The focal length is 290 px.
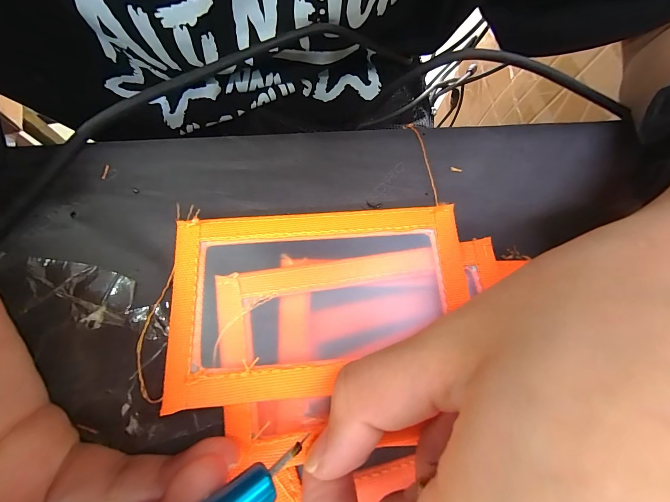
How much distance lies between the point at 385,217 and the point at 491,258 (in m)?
0.044

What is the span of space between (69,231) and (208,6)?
0.149 metres

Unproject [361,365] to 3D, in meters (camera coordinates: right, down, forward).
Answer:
(0.007, 0.031, 0.077)

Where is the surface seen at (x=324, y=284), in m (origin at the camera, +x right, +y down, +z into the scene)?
(-0.004, 0.012, 0.104)

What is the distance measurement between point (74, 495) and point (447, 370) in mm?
102

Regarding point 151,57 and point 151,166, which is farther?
point 151,57

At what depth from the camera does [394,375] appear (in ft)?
0.231

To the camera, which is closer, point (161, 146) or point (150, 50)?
point (161, 146)

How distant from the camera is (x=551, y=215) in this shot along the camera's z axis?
138 millimetres

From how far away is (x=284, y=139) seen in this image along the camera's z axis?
0.444 feet

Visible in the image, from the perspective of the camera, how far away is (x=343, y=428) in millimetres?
72

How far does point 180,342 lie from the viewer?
9.4 centimetres

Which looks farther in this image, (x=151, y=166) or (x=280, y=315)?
(x=151, y=166)

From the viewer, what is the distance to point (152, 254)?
0.367 feet

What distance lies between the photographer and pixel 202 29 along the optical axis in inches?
7.14

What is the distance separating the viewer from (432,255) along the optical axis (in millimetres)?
107

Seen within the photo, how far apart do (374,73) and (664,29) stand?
194mm

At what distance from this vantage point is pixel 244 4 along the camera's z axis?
17.9cm

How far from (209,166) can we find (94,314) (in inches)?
2.83

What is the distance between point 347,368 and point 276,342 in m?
0.033

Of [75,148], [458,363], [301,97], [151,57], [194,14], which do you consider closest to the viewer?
[458,363]

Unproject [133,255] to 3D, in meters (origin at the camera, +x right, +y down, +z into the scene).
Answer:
(-0.077, 0.002, 0.110)

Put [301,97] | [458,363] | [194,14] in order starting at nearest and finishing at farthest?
1. [458,363]
2. [194,14]
3. [301,97]
